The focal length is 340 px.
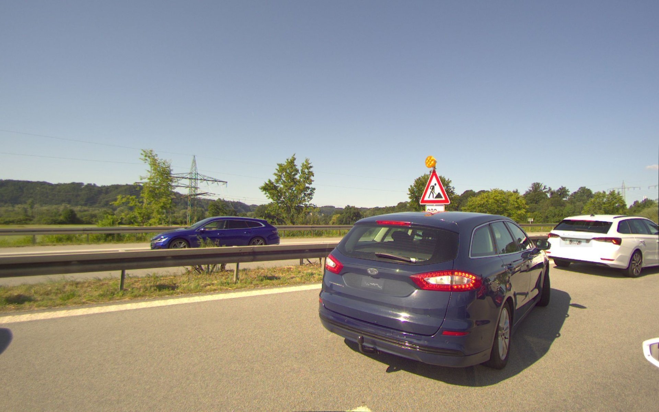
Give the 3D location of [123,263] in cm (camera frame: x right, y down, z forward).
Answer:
(-341, 86, 551)

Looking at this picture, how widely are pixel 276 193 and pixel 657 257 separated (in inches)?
914

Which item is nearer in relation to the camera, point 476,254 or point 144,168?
point 476,254

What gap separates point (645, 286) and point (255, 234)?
11419 mm

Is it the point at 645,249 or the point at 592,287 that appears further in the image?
the point at 645,249

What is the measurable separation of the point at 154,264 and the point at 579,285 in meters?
8.04

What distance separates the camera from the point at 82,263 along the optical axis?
525 cm

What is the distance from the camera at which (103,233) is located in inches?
734

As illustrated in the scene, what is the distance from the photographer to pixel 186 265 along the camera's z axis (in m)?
7.42

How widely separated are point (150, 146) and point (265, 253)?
1918 centimetres

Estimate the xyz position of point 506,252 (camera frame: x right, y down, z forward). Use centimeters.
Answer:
(195, 47, 379)

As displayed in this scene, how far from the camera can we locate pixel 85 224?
16.1 meters

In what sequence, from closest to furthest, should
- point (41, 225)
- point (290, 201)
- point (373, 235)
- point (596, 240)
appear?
point (373, 235)
point (596, 240)
point (41, 225)
point (290, 201)

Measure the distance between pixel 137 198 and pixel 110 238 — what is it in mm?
7736

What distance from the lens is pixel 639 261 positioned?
8.55 m

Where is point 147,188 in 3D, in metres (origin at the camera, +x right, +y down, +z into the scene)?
(-11.49, -1.21, 20.99)

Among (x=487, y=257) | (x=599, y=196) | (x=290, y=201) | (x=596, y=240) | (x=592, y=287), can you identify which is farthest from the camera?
(x=599, y=196)

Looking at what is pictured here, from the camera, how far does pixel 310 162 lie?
29.4 metres

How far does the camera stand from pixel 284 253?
6.89m

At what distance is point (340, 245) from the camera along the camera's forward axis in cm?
359

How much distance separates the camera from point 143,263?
5670 mm

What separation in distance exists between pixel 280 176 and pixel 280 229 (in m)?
15.2

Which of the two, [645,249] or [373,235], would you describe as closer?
[373,235]
